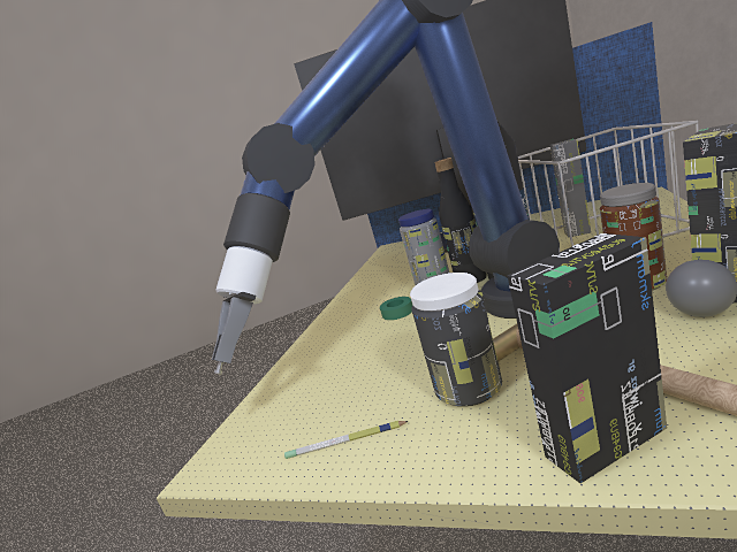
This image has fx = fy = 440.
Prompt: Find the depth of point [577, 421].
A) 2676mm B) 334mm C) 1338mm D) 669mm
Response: B) 334mm

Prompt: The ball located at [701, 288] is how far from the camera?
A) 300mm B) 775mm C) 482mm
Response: C) 482mm

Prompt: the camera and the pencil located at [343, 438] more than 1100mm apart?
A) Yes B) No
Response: B) No

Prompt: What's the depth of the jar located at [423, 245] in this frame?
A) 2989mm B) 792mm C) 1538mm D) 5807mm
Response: B) 792mm

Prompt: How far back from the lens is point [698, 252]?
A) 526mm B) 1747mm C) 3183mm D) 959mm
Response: A) 526mm

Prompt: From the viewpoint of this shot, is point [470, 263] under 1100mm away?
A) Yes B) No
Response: A) Yes

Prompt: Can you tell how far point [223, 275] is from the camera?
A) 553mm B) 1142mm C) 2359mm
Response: A) 553mm

